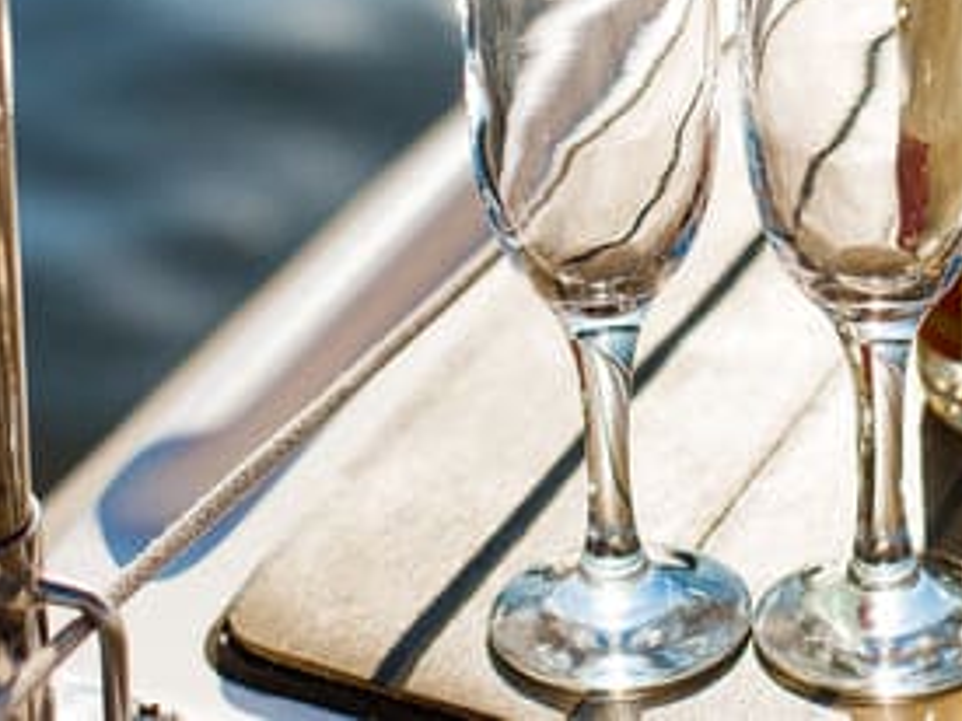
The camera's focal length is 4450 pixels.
The physical length of the glass stem at column 606, row 446 comes to roughly 6 centimetres.
